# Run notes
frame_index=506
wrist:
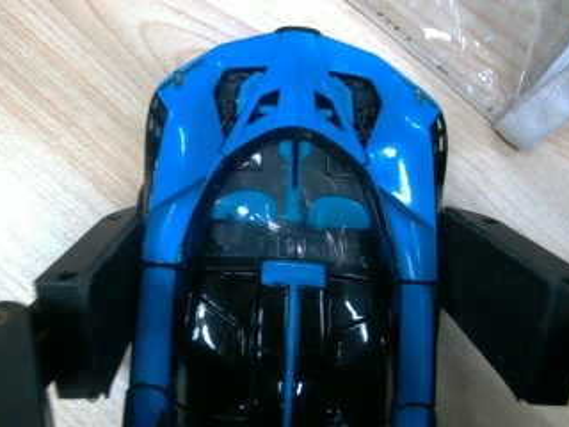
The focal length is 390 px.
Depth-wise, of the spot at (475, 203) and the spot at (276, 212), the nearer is the spot at (276, 212).
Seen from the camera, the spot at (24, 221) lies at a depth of 0.100 metres.
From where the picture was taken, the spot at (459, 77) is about 0.117 metres away.
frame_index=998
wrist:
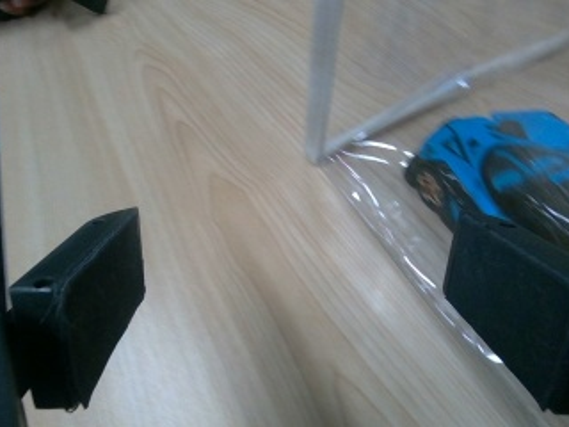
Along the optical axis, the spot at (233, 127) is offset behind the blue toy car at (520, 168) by 0.079 metres.
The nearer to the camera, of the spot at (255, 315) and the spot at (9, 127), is the spot at (255, 315).
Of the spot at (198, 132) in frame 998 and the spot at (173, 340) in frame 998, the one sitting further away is the spot at (198, 132) in frame 998.
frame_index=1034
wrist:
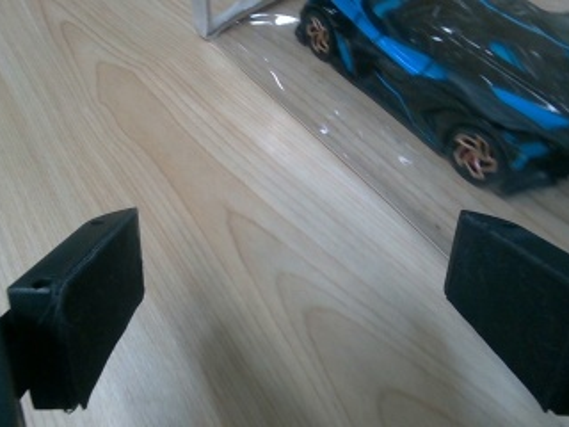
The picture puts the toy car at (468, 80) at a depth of 0.130 metres.
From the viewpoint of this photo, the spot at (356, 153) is 0.153 metres away.
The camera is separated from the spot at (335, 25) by 0.166 metres.
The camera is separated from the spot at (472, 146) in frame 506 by 0.114 metres.
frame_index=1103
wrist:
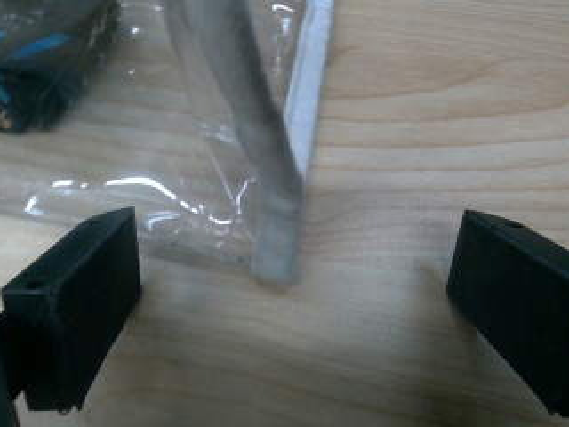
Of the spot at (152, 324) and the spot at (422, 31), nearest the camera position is the spot at (152, 324).
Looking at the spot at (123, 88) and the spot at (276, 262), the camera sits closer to the spot at (276, 262).
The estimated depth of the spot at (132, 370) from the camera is 0.090 metres.
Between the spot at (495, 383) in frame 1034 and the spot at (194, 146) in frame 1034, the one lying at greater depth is the spot at (194, 146) in frame 1034.
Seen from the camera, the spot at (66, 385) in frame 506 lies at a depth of 0.061 metres.
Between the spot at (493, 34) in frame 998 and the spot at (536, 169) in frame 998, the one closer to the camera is the spot at (536, 169) in frame 998.
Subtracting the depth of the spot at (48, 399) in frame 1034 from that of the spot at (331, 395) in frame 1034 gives 0.044 metres.
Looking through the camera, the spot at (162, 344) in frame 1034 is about 0.116 metres away.
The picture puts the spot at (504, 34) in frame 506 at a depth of 0.120 metres.
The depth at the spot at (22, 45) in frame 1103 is 0.101 metres.
